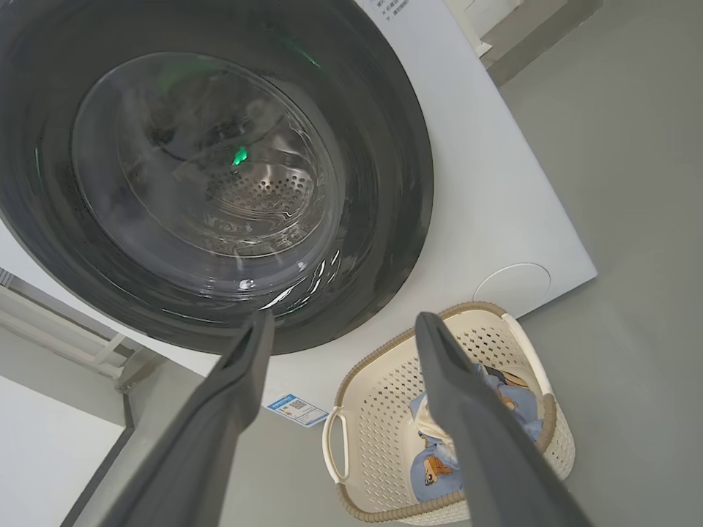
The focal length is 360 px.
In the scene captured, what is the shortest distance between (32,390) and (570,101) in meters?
1.914

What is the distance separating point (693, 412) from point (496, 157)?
32.5 cm

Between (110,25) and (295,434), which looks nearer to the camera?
(110,25)

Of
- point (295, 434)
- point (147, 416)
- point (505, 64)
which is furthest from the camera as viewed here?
point (147, 416)

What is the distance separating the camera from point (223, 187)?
0.437m

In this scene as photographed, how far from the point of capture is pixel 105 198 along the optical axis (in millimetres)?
399

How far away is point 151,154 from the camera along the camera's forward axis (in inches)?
15.55

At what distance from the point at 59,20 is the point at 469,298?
52.3 centimetres

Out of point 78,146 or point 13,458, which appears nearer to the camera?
point 78,146

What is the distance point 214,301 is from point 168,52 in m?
0.294

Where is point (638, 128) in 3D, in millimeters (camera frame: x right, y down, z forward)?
(487, -230, 626)

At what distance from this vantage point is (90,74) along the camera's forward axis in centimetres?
30.5

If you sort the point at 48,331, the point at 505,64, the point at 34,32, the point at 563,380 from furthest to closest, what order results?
the point at 48,331, the point at 505,64, the point at 563,380, the point at 34,32

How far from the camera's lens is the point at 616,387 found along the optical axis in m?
0.428

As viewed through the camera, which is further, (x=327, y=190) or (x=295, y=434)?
(x=295, y=434)

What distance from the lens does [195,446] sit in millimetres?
62

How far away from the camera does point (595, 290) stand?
1.679 ft

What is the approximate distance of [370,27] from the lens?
0.279 meters

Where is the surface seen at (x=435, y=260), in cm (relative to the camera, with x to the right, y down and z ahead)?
(10.4, -0.2, 46.4)

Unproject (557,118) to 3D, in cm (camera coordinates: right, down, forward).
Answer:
(43.4, -30.5, 78.1)

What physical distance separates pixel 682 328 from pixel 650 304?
0.044 meters

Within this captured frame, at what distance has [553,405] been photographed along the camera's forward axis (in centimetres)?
33.8

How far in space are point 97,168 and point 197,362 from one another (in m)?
0.320
